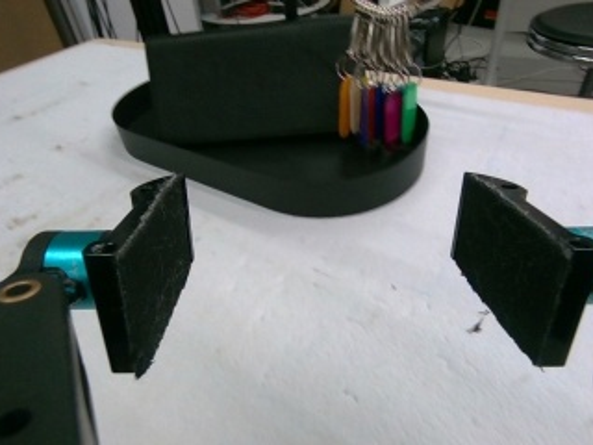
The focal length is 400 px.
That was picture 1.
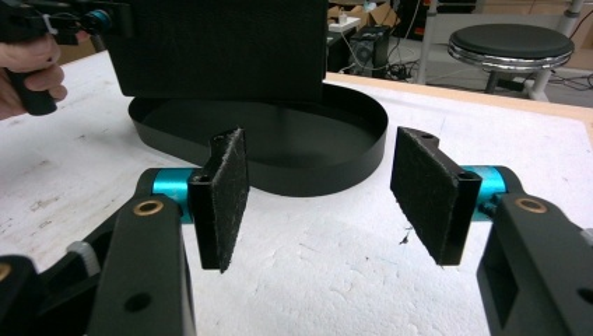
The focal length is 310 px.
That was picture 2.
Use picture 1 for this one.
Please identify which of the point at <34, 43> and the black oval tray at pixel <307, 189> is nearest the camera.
I'd say the black oval tray at pixel <307, 189>.
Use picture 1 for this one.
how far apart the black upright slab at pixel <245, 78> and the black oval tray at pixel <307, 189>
0.137 m or so.
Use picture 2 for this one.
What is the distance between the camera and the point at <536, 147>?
Around 0.278 m.
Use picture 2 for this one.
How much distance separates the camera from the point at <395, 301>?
Roughly 0.174 m from the viewpoint.
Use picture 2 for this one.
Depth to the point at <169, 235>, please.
The camera is 0.063 m from the point at <169, 235>.
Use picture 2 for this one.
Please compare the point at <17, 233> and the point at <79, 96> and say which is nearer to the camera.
I'd say the point at <17, 233>.
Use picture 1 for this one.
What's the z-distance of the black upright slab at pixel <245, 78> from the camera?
0.337 m or so.
